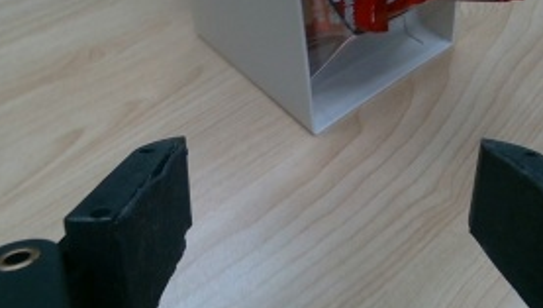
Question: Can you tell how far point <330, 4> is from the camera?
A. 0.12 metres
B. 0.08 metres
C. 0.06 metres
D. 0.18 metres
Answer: D.

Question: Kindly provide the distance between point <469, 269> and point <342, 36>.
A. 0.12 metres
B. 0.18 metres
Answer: A.

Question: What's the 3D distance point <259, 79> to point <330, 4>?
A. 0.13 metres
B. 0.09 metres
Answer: B.

